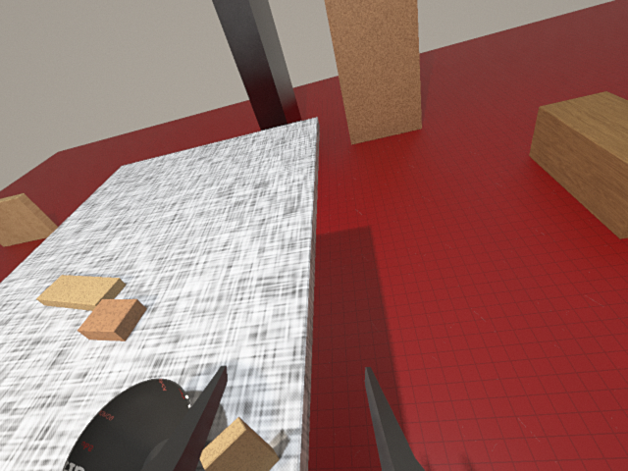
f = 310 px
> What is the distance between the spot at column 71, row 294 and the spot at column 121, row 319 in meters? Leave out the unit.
0.16
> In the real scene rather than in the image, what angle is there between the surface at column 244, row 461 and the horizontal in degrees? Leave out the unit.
90
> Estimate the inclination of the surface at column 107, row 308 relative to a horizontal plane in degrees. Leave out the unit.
0
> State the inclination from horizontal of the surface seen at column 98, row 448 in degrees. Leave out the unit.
62
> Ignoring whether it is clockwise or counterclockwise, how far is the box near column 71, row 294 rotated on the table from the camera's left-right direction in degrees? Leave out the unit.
15
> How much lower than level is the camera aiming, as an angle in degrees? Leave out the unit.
39
